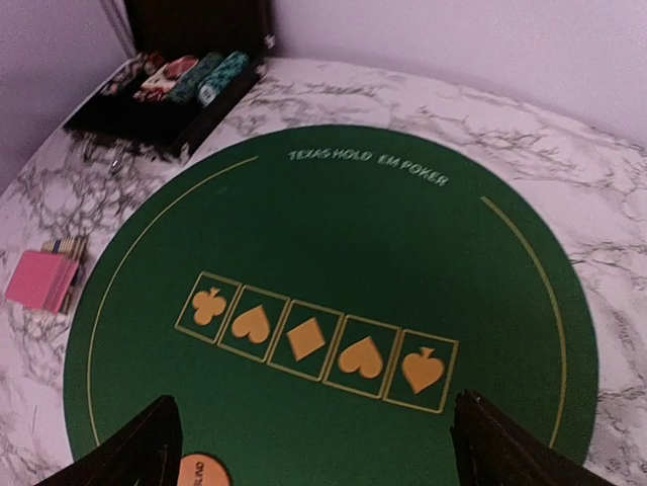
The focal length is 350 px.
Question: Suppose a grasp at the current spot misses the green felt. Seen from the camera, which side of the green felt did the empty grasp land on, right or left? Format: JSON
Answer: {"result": "left"}

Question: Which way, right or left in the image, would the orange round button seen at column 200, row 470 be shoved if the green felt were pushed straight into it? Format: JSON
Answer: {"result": "left"}

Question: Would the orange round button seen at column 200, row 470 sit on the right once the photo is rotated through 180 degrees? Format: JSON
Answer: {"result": "yes"}

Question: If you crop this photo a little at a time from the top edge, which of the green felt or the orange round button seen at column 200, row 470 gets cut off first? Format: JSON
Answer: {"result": "the green felt"}

